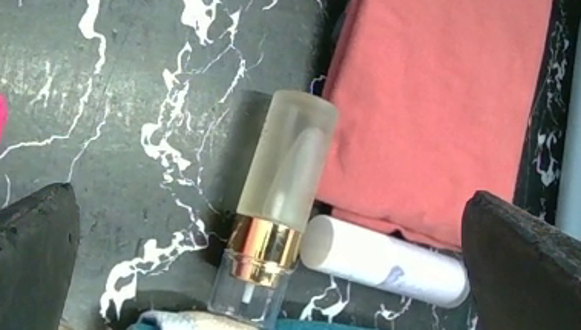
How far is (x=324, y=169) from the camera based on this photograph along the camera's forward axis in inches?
14.28

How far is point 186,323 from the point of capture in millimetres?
309

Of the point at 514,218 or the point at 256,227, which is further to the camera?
the point at 256,227

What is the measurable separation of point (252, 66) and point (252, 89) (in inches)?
0.49

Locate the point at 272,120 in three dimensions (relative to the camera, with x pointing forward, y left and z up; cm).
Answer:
(34.3, 1.0, 2.3)

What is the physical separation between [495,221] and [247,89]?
241mm

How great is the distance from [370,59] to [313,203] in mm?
89

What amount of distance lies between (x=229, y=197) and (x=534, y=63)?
250mm

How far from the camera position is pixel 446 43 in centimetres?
41.0

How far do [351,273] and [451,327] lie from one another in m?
0.125

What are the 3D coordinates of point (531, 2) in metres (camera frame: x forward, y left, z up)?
(0.458, -0.168, 0.114)

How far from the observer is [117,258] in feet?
1.043

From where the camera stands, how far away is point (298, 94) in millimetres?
343

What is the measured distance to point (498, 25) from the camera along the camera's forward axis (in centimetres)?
43.8

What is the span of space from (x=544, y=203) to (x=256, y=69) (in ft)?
0.898

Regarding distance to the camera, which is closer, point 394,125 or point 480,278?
point 480,278

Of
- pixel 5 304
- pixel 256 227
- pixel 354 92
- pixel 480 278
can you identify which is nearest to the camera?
pixel 5 304

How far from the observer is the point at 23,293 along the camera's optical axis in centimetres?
11.8

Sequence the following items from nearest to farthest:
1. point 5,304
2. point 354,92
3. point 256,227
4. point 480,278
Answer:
1. point 5,304
2. point 480,278
3. point 256,227
4. point 354,92

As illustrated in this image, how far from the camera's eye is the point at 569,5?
0.513 meters

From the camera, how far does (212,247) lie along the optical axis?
1.139ft

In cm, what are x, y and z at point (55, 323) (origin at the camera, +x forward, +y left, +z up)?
(13.5, 4.8, -3.2)
